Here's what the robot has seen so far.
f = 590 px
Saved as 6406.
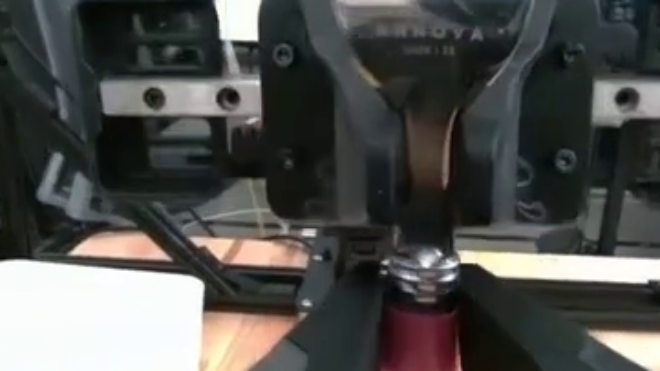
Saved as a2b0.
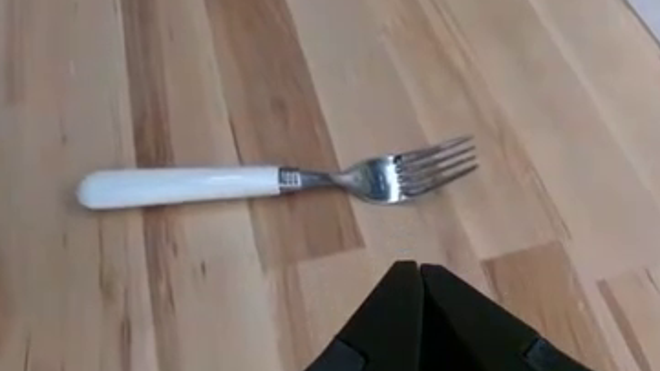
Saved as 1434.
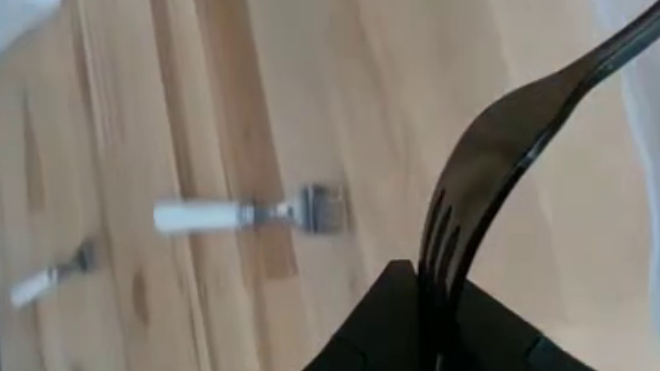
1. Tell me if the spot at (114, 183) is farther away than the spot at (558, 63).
Yep
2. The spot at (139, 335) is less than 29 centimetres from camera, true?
Nope
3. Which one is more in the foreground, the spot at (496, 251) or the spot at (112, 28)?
It's the spot at (496, 251).
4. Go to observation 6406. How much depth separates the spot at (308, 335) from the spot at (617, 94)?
7.1 centimetres behind.
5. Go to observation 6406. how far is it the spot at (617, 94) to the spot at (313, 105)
Just about 7.7 centimetres.
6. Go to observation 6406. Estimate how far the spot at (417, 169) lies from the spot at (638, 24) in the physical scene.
Roughly 9.1 centimetres in a straight line.
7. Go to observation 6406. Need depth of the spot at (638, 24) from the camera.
Approximately 14.8 centimetres.
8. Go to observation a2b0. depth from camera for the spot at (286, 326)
Approximately 23.1 centimetres.
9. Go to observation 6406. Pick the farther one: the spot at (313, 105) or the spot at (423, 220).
The spot at (313, 105), by depth.
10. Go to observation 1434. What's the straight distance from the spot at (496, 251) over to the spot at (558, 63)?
About 7.6 centimetres.
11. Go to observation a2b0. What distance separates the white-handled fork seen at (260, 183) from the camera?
Depth: 25.8 centimetres.
